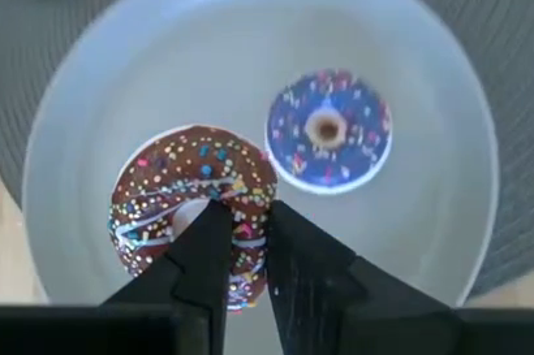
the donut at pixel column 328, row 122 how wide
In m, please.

Approximately 0.047 m.

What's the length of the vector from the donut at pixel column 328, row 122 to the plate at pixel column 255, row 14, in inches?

About 2.8 in apart.

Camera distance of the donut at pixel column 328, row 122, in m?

The depth is 0.165 m.

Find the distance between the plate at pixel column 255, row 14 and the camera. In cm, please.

Approximately 20.4 cm.

